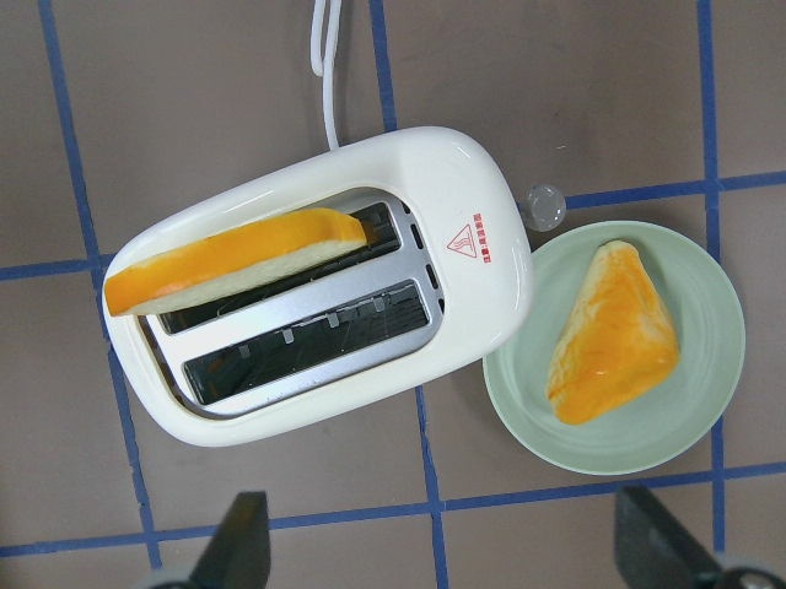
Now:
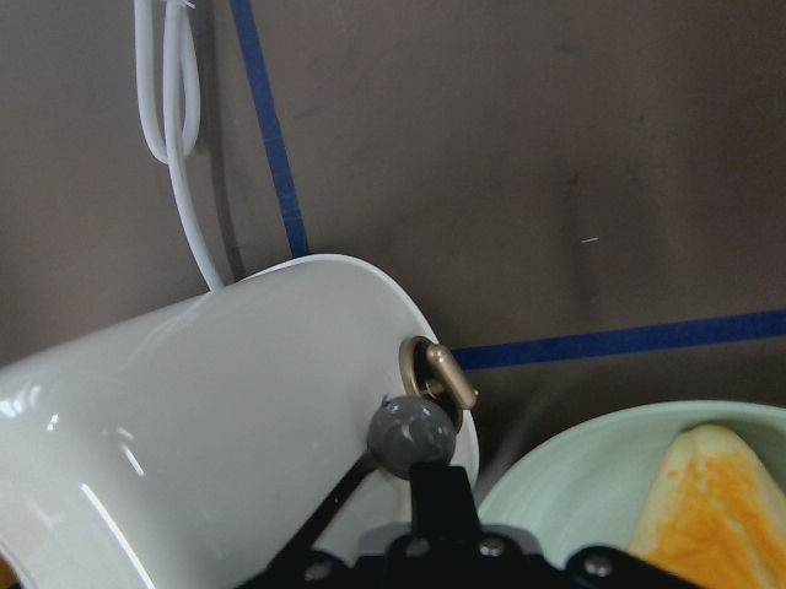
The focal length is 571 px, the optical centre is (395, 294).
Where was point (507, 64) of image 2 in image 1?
[528, 50]
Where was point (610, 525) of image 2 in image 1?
[560, 304]
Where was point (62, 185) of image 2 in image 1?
[205, 82]
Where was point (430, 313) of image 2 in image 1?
hidden
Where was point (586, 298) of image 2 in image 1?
[557, 178]
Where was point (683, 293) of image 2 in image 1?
[602, 177]
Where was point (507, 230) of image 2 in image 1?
[520, 138]
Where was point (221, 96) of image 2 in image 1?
[351, 39]
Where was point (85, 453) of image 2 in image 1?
[466, 151]
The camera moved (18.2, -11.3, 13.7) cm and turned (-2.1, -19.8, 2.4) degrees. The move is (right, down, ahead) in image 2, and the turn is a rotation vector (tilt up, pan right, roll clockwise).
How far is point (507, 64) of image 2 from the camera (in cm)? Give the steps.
In image 1: (528, 50)
Lens distortion: small
Without the rotation = (528, 50) rotated by (2.1, 19.8, -2.4) degrees = (756, -27)
Disparity in x = 756 - 507 = 249 px
Pixels from centre = 756 - 395 = 361 px
Depth = (focal length * move right - pixels from centre * move ahead) / disparity = (571 * 18.2 - 361 * 13.7) / 249 = (10392.2 - 4945.7) / 249 = 5446.5 / 249 = 21.9 cm
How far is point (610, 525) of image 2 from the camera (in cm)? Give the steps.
In image 1: (560, 304)
Lens distortion: small
Without the rotation = (560, 304) rotated by (2.1, 19.8, -2.4) degrees = (809, 270)
Disparity in y = 270 - 525 = -255 px
Pixels from centre = 270 - 294 = -24 px
Depth = (focal length * move down - pixels from centre * move ahead) / disparity = (571 * (-11.3) - (-24) * 13.7) / (-255) = (-6452.3 - (-328.8)) / (-255) = -6123.5 / (-255) = 24.0 cm
